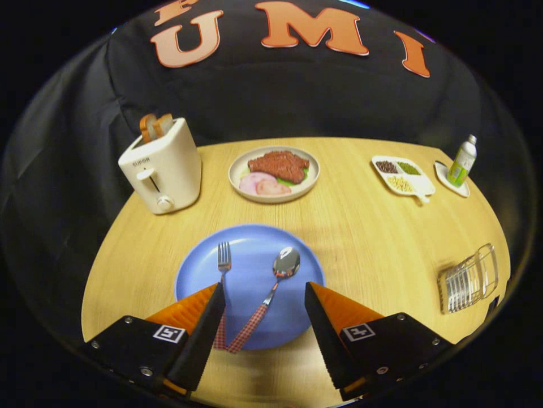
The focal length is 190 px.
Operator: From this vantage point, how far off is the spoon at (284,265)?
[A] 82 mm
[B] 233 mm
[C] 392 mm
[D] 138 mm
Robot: [B]
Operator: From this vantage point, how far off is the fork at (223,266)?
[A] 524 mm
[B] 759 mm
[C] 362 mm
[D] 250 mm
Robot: [D]
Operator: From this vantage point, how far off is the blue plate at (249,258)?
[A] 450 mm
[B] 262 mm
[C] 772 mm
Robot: [B]
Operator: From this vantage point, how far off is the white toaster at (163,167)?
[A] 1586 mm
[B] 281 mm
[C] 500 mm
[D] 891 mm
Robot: [B]
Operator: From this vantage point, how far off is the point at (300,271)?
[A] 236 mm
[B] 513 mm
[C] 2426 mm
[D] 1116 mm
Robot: [A]
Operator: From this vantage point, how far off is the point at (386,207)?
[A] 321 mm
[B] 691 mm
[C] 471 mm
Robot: [A]
